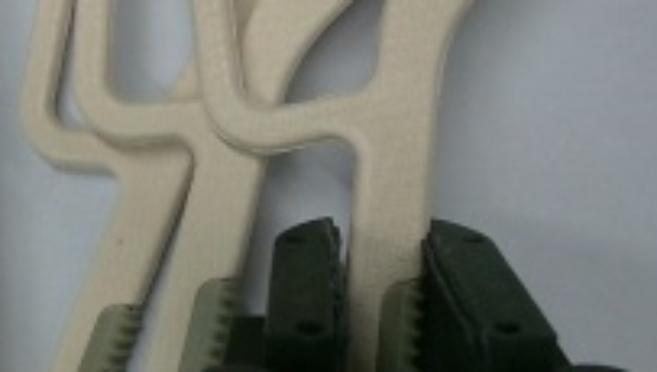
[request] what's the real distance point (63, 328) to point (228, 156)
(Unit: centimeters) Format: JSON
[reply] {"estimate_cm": 4.2}
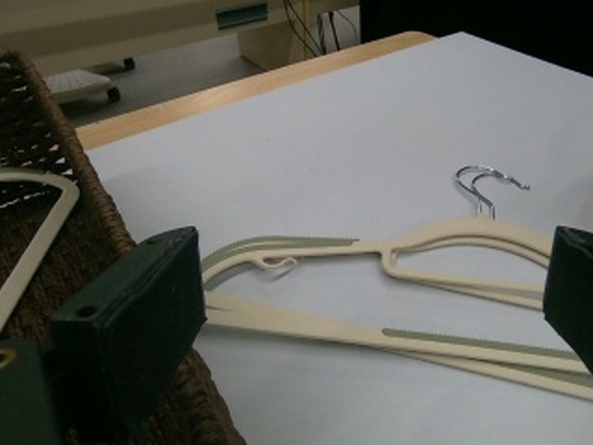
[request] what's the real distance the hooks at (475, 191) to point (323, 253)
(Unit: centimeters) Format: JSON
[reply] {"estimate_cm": 15.6}
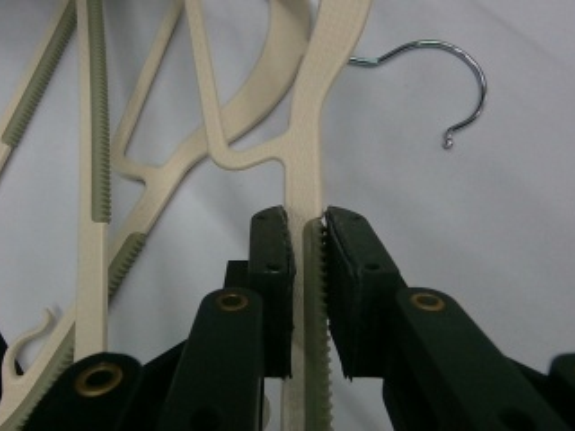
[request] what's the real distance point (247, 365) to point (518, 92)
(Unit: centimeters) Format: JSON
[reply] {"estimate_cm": 17.6}
